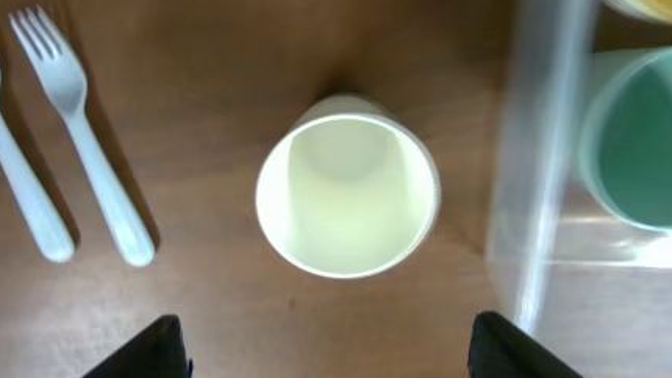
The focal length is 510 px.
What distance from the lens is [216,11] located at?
0.269m

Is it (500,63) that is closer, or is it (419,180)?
(419,180)

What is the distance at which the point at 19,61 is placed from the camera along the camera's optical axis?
28.2 cm

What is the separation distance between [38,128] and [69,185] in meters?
0.038

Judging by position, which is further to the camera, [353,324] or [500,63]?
[353,324]

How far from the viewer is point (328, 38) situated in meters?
0.273

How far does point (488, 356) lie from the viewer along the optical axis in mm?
87

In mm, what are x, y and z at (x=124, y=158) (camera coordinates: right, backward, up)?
(-128, -304, 19)

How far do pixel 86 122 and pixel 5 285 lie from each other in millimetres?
138

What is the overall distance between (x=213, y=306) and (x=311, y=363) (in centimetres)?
8.0

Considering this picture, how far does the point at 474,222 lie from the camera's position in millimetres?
315

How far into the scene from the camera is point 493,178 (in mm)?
303

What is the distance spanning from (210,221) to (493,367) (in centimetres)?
25.7

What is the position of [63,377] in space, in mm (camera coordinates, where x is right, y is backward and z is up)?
(-197, -371, -136)

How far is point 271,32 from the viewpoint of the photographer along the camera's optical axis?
27.3 centimetres

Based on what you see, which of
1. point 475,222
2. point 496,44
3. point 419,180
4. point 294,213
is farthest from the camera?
point 475,222

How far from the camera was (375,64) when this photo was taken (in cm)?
27.9

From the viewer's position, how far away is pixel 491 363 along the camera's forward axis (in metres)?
0.086

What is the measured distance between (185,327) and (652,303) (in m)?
0.312

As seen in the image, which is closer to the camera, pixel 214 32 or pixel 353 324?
pixel 214 32

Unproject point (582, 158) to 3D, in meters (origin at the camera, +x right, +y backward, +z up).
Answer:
(0.101, -0.207, 0.013)

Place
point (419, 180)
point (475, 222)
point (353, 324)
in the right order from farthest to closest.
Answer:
point (353, 324), point (475, 222), point (419, 180)
